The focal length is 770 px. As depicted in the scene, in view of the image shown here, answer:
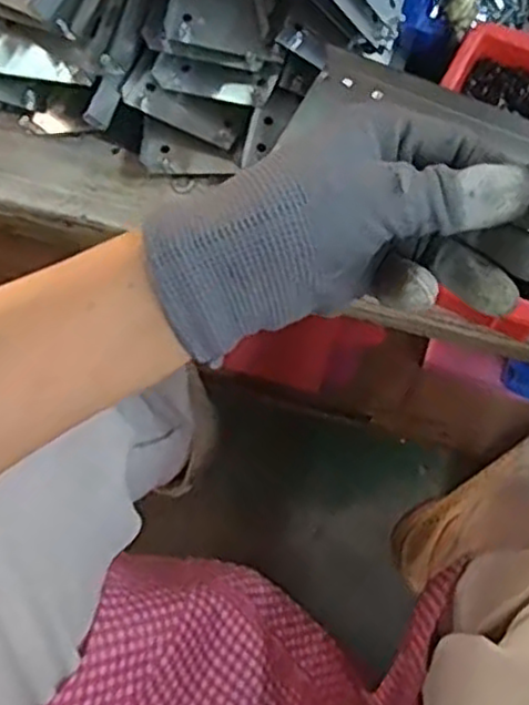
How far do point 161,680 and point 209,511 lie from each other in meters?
0.65

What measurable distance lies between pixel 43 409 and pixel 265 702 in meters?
0.30

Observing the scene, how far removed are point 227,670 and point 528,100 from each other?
1.220 ft

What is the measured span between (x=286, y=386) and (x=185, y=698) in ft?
1.12

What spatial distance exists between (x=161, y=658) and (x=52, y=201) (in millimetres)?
255

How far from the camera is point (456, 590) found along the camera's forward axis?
48.4 cm

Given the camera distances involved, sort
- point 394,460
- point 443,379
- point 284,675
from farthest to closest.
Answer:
point 394,460 > point 443,379 > point 284,675

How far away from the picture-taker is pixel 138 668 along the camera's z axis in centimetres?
45.8

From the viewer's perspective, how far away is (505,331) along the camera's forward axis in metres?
0.37

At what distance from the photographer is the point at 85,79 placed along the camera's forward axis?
39.2 centimetres

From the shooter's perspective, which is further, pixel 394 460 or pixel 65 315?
pixel 394 460

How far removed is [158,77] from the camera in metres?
0.41

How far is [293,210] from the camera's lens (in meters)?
0.26

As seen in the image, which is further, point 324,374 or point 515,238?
point 324,374

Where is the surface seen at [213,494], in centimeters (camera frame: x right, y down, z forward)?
(-6.2, 18.4, 112.4)

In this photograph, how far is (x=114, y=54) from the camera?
38.9cm

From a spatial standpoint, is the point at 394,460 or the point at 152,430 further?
the point at 394,460

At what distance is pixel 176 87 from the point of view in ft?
1.37

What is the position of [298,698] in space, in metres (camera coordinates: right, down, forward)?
(0.027, 0.213, 0.537)

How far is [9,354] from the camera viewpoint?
28.7cm

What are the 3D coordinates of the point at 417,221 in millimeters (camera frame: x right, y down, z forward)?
(55, -48, 270)

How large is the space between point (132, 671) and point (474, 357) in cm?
41.8

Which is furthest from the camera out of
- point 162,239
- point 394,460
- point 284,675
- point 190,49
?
point 394,460
